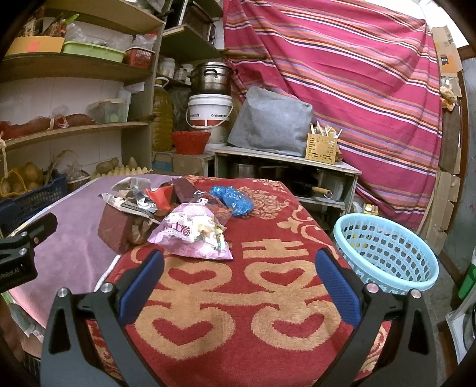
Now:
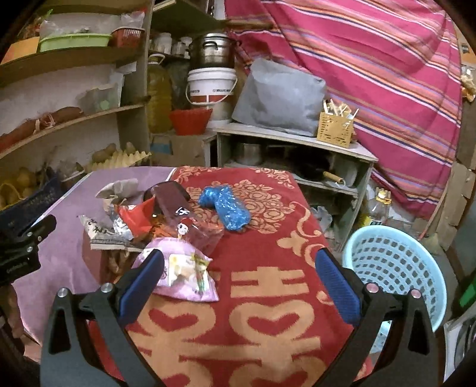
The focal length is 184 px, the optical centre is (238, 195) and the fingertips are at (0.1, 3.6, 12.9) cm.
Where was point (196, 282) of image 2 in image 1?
[215, 240]
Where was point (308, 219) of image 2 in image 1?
[300, 210]
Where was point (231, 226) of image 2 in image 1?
[238, 212]
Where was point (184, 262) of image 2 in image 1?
[206, 221]
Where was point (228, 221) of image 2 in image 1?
[235, 207]
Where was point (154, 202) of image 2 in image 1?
[172, 190]
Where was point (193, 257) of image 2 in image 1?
[213, 219]
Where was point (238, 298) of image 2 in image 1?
[250, 259]
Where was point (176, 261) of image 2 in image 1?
[199, 221]
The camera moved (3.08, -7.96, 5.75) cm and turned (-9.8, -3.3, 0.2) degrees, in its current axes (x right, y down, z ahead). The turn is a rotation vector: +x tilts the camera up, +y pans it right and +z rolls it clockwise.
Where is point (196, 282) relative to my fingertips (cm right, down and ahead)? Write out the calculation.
In image 1: (215, 240)
Lens distortion: too large to triangulate
Depth by eye ≈ 18.3 cm
Right of the camera ≈ -4.7 cm
Down from the camera ≈ 9.7 cm
Offset = (right, down, depth) - fingertips = (-4.7, 9.7, 18.3) - (0.1, 3.6, 12.9) = (-4.8, 6.1, 5.4) cm
Between the fingers? no
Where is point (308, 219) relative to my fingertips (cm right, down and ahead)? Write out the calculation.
In image 1: (300, 210)
Lens distortion: small
Without the rotation = (300, 210) rotated by (9.8, 3.3, -0.2) degrees = (312, 178)
Shift in y = 178 - 219 = -41 px
Pixels from centre = 178 - 195 = -17 px
Depth = (focal length * move down - pixels from centre * move ahead) / shift = (184 * (-7.96) - (-17) * 5.75) / (-41) = (-1464.64 - (-97.75)) / (-41) = -1366.89 / (-41) = 33.3 cm
Right of the camera ≈ 13.3 cm
Down from the camera ≈ 4.6 cm
Offset = (right, down, depth) - fingertips = (13.3, 4.6, 33.3) - (0.1, 3.6, 12.9) = (13.2, 1.0, 20.4) cm
Between the fingers? no
